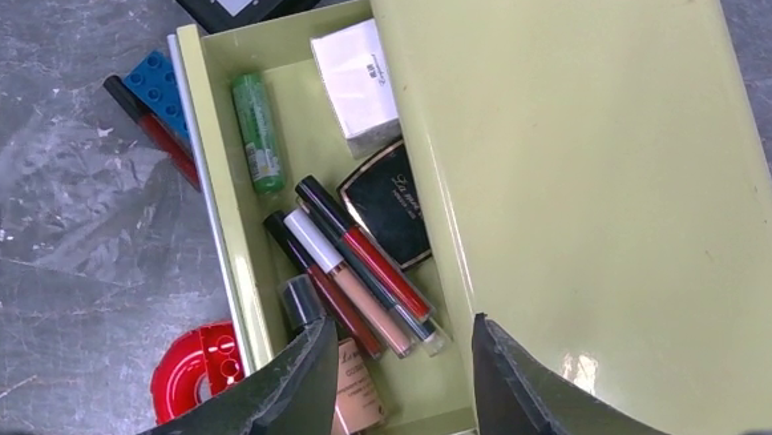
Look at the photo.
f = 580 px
What about the green tube seen at column 250, row 97, within 10 centimeters of the jaw tips? -> Nope.
What distance is the red pen seen at column 320, row 204 from the robot's fingertips in centimeters? Round it. -> The straight-line distance between the gripper tips and the red pen seen at column 320, row 204 is 18 centimeters.
Project the fingertip-to-blue brick seen at column 149, row 81 vector onto the approach axis: how long is it in centimeters? Round it. -> The along-axis distance from the fingertips to the blue brick seen at column 149, row 81 works out to 26 centimeters.
Would you say the blue brick seen at column 149, row 81 is left or right of the gripper? -> To line up with the blue brick seen at column 149, row 81, the gripper must shift left.
